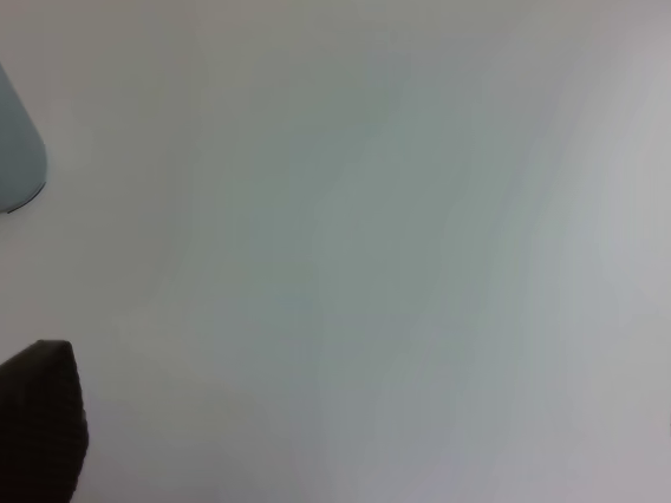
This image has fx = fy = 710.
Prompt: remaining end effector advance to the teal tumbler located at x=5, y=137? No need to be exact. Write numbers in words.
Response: Thirty centimetres.

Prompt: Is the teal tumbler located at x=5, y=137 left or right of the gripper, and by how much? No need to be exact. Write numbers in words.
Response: Left twenty-one centimetres.

